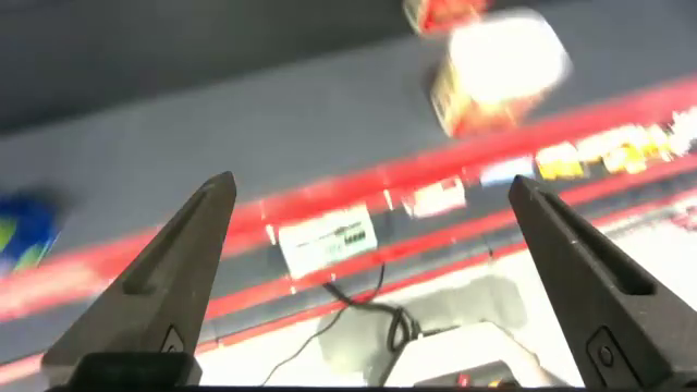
(1) What's the straight distance from the spot at column 147, row 270 over to the spot at column 428, row 82 (centimetres)?
Solution: 34.2
(2) I need to know which of the spot at column 46, row 107 and the spot at column 39, row 332 is farther from the camera.
Solution: spot at column 39, row 332
(3) depth from camera for the spot at column 228, row 115
Use centimetres.
Solution: 34.5
(4) From where this photo was taken, how far away is the spot at column 147, row 270 (centimetres)?
Solution: 8.3
(5) Next, the distance between the spot at column 39, row 332 and the spot at column 46, row 107. Use centimetres.
Solution: 50.1
(6) Which lies at the greater depth: the spot at column 428, row 82 or the spot at column 139, row 307?
Solution: spot at column 428, row 82
(7) Depth to the spot at column 625, row 47, please. Use centimetres.
Solution: 36.0
